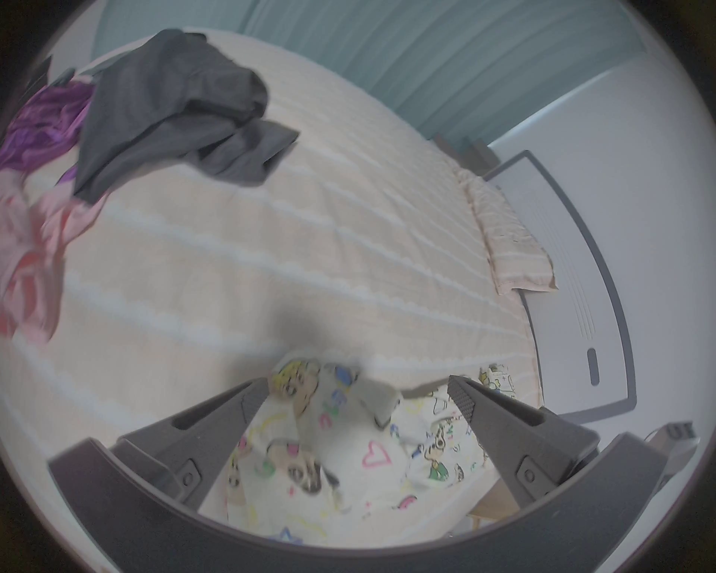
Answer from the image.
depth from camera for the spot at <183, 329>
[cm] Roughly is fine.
11 centimetres

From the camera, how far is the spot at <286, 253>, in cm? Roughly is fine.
19 centimetres

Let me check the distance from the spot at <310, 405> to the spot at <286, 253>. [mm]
141 millimetres

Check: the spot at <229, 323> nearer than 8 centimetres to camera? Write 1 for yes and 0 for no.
0

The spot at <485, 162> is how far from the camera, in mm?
1044 millimetres

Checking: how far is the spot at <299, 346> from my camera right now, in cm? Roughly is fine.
16 centimetres

